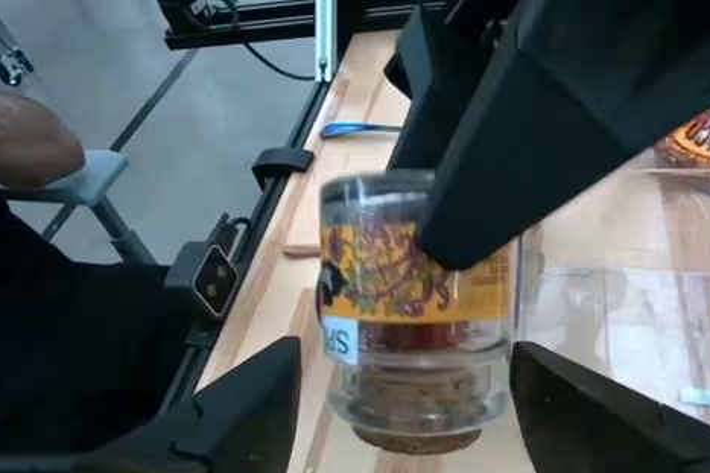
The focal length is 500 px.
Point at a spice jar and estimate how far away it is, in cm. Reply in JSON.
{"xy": [414, 317], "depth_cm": 8.9}
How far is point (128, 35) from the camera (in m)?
3.064
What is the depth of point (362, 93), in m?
0.551
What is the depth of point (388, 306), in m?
0.090
